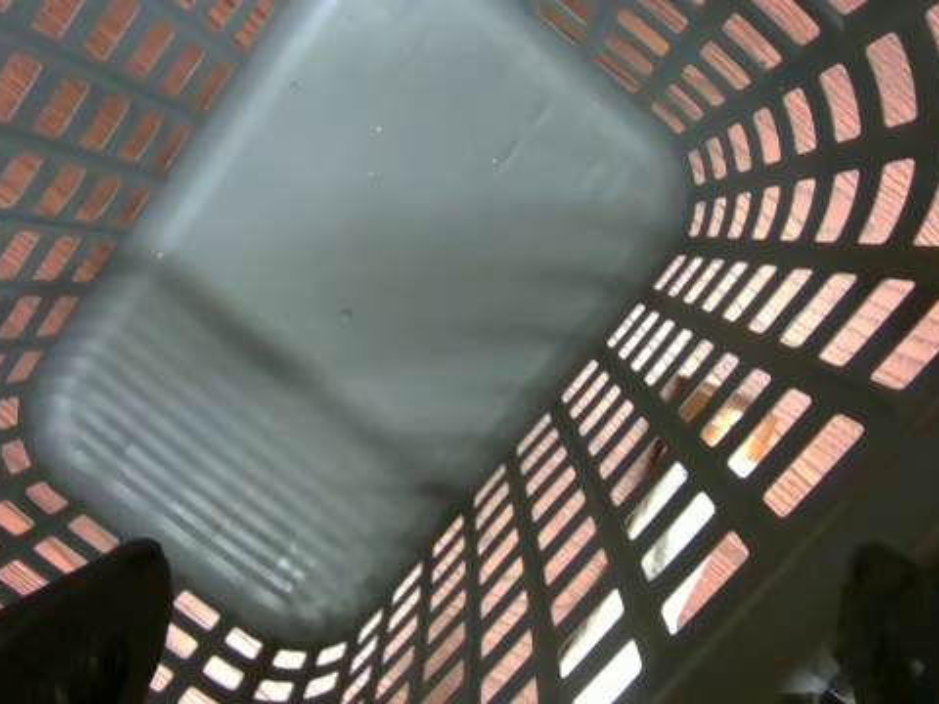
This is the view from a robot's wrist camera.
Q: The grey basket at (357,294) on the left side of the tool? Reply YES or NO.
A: YES
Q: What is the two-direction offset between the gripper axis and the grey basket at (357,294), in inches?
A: Left by 3.0 in; down by 2.0 in.
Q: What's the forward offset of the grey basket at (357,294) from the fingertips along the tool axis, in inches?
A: Approx. 10.1 in.
